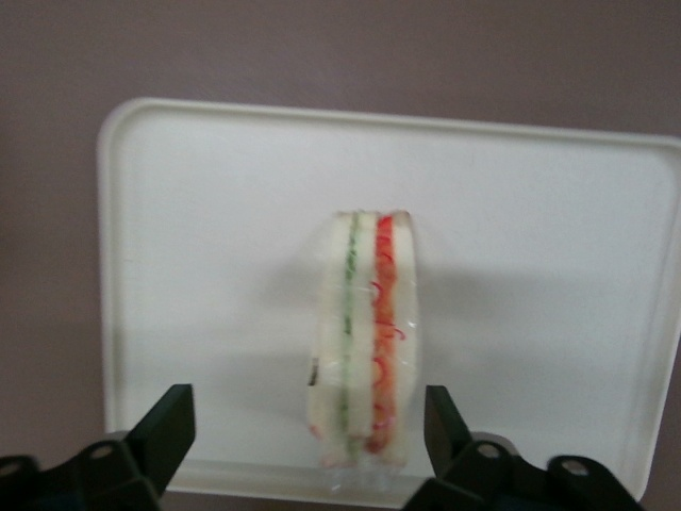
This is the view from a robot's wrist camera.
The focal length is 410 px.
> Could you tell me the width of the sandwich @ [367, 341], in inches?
2.2in
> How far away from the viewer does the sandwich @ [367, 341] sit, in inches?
8.6in
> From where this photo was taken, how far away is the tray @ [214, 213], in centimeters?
27.2cm
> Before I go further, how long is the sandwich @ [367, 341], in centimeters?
14.7cm
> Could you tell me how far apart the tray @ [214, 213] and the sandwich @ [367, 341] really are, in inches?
5.3in
